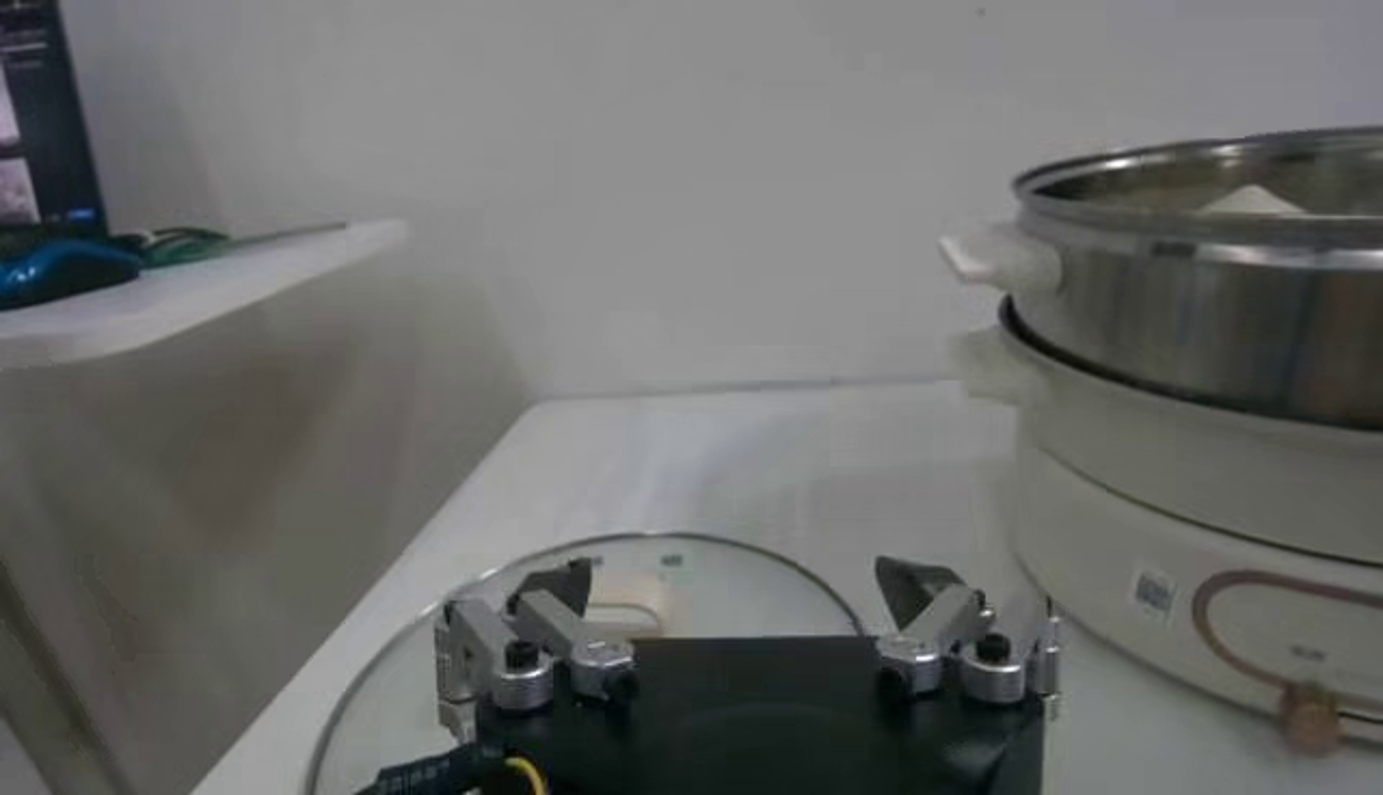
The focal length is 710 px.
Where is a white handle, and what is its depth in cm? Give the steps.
Location: (1001, 258)
Edges: (945, 258), (1059, 258)
Apparent span = 1059 - 945 = 114 px
Actual span ≈ 5.3 cm
Depth = focal length × actual span / apparent span = 710 × 5.3 / 114 = 33.0 cm
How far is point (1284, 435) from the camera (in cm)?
25.7
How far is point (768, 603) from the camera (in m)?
0.416
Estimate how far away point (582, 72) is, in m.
0.638
